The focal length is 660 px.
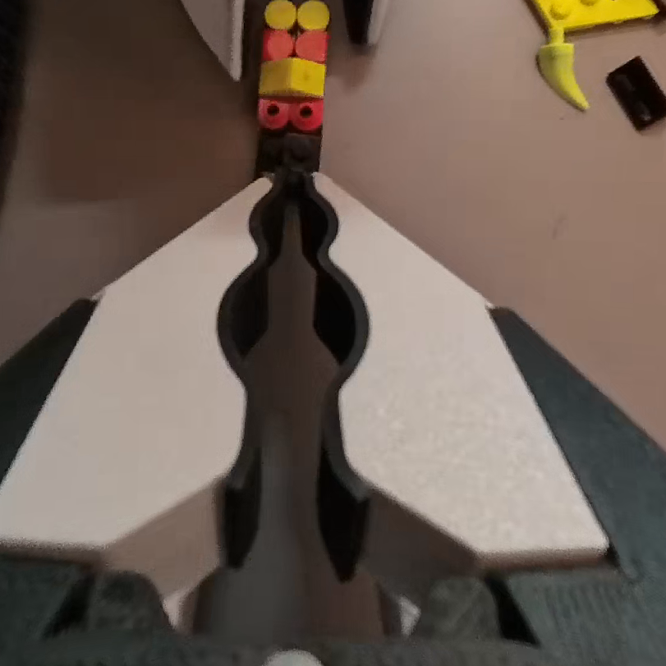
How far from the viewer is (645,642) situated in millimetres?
63

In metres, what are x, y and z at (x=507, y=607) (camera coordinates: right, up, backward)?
(0.015, -0.024, -0.065)

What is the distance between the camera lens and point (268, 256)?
0.415 feet

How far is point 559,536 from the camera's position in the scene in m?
0.07

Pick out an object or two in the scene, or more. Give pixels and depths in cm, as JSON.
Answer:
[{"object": "assembly", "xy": [291, 62], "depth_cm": 14.9}]

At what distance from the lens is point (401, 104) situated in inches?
6.34

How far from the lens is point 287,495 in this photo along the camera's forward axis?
0.16 meters

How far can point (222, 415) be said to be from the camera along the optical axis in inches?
3.12

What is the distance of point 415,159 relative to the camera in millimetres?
161

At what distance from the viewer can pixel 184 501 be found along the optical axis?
0.230 ft
